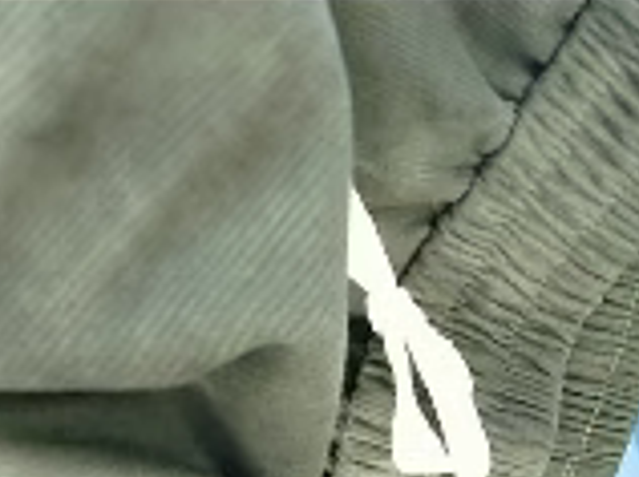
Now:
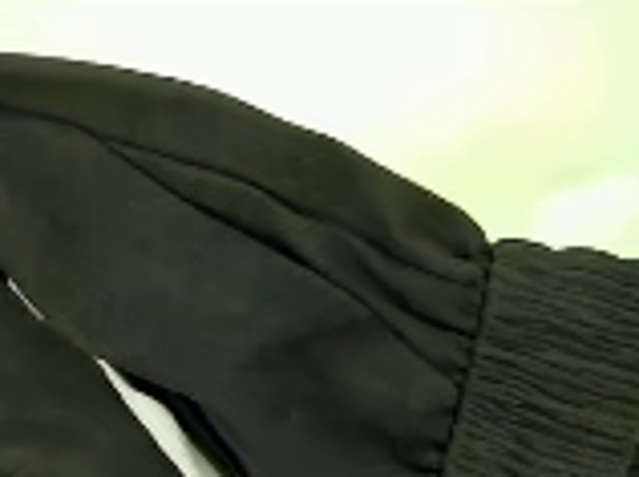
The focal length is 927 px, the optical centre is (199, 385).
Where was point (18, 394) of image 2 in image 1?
out of view
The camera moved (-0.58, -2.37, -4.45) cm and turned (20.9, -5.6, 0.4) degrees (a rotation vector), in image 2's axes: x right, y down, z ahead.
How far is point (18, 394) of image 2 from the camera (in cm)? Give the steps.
Same point in image 1: out of view, so can't triangulate
Depth by eye ≈ 18.2 cm
